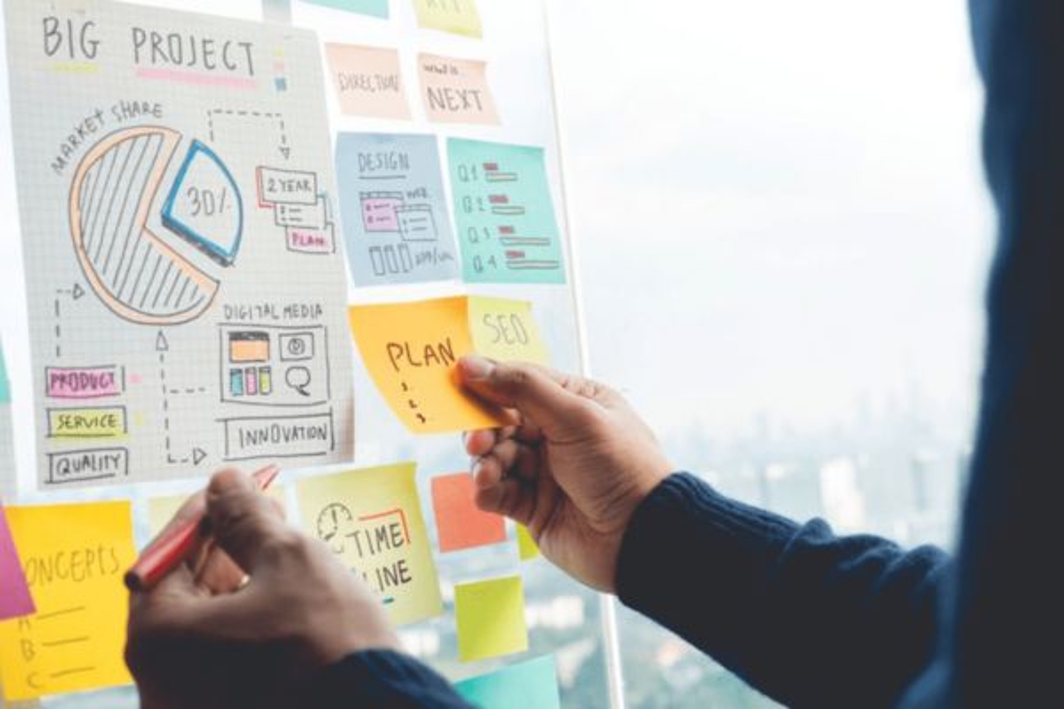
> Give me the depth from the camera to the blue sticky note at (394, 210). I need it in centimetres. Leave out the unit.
99.5
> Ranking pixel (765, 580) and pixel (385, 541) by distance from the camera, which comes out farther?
pixel (385, 541)
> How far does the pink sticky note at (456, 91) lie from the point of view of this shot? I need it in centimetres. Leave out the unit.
104.5
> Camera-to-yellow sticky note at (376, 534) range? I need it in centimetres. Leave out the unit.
97.9
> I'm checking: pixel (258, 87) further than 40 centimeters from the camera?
yes
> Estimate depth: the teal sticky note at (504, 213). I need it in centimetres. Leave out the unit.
105.2
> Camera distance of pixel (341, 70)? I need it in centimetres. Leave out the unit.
98.4
